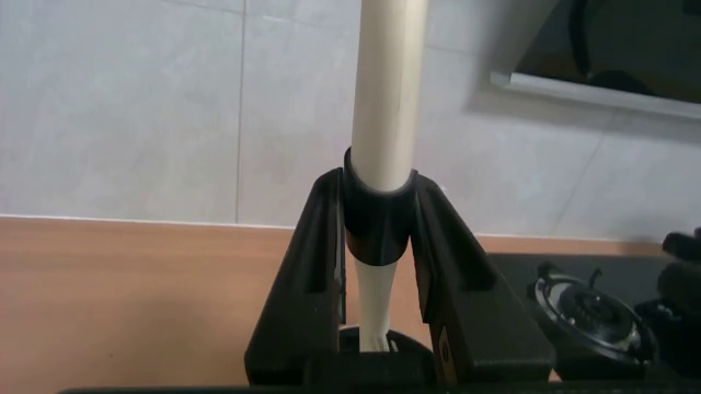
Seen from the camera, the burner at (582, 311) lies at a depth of 25.1 in.
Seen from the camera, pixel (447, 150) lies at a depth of 27.9 in.
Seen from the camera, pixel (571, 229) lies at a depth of 35.8 in.
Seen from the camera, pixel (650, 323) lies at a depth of 26.5 in.
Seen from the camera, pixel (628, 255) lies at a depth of 35.3 in.
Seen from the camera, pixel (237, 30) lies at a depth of 21.3 in.
